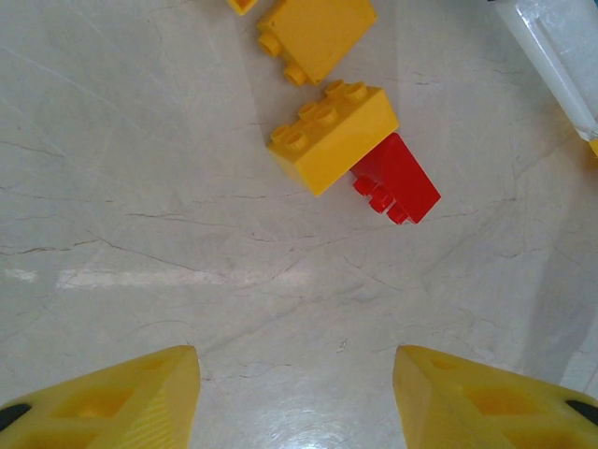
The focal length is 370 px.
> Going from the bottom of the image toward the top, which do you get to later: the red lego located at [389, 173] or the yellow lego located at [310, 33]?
The yellow lego
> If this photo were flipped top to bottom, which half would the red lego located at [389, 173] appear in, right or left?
Right
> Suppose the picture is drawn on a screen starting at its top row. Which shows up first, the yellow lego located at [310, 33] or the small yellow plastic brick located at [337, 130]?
The yellow lego
